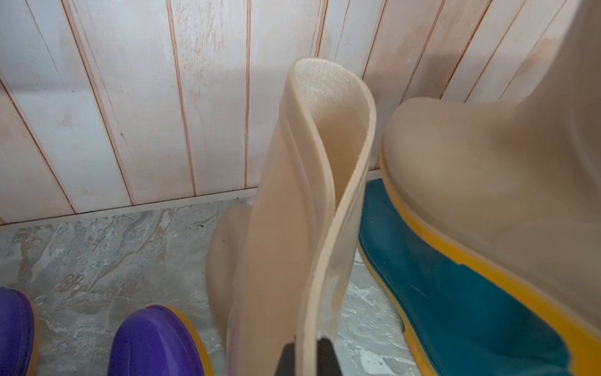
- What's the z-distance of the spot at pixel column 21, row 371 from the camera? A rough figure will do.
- 0.27 metres
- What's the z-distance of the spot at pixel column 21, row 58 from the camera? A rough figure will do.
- 0.26 metres
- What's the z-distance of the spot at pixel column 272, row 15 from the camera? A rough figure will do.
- 0.29 metres
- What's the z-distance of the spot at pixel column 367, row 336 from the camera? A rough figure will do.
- 0.34 metres
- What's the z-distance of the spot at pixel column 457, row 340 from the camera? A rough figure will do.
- 0.28 metres
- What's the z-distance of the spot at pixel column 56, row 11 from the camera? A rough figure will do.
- 0.24 metres
